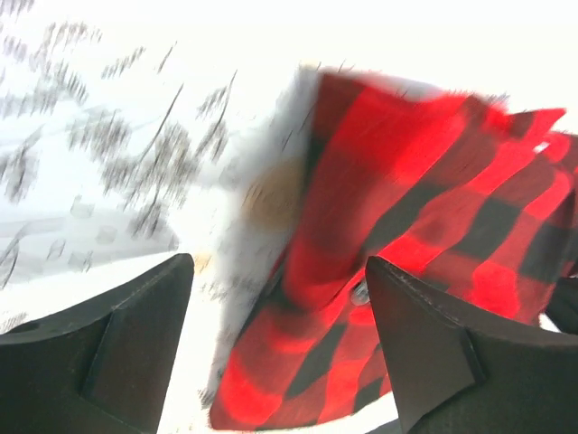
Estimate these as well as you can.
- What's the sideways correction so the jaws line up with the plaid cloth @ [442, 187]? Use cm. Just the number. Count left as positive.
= -6.9
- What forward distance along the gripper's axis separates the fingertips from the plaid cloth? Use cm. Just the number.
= 2.4
